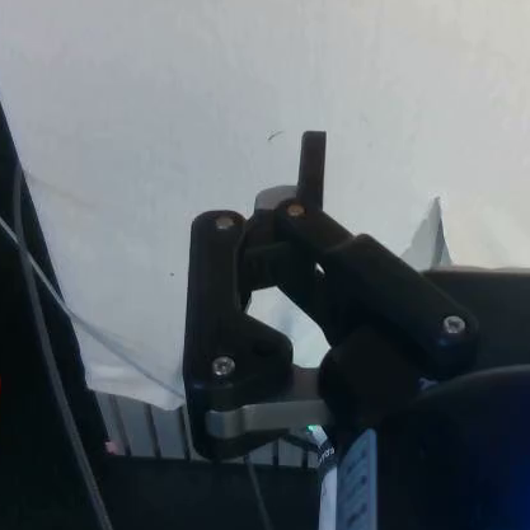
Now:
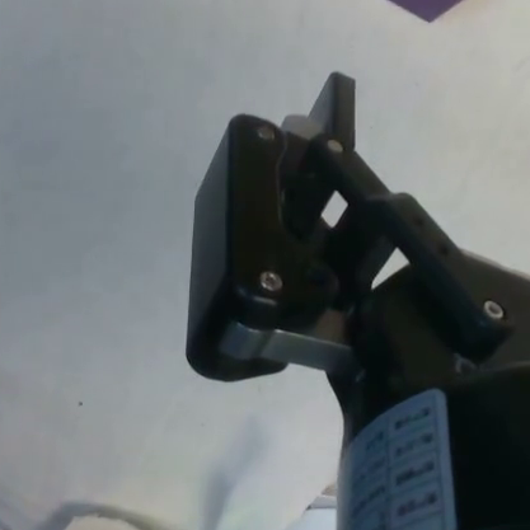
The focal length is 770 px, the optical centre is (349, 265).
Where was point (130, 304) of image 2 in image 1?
[172, 193]
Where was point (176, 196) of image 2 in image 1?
[174, 109]
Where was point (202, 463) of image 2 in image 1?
[263, 307]
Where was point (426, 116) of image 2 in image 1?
[322, 15]
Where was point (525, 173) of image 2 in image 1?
[412, 43]
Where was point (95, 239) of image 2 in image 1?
[134, 149]
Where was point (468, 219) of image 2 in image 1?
[384, 87]
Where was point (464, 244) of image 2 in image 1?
[389, 107]
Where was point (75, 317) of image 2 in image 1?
[140, 207]
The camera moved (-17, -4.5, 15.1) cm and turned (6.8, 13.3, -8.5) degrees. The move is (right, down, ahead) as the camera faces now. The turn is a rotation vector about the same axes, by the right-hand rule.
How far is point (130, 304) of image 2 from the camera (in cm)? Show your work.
In image 1: (172, 193)
Lens distortion: small
Corrected for the turn = (172, 193) rotated by (-6.8, -13.3, 8.5) degrees = (-21, 241)
Shift in x = -21 - 130 = -151 px
Pixels from centre = -21 - 349 = -370 px
Depth = (focal length * move right - pixels from centre * move ahead) / shift = (770 * (-17) - (-370) * 15.1) / (-151) = (-13090 - (-5587)) / (-151) = -7503 / (-151) = 49.7 cm
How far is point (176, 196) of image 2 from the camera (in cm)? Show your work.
In image 1: (174, 109)
Lens distortion: small
Corrected for the turn = (174, 109) rotated by (-6.8, -13.3, 8.5) degrees = (-1, 154)
Shift in x = -1 - 176 = -177 px
Pixels from centre = -1 - 349 = -350 px
Depth = (focal length * move right - pixels from centre * move ahead) / shift = (770 * (-17) - (-350) * 15.1) / (-177) = (-13090 - (-5285)) / (-177) = -7805 / (-177) = 44.1 cm
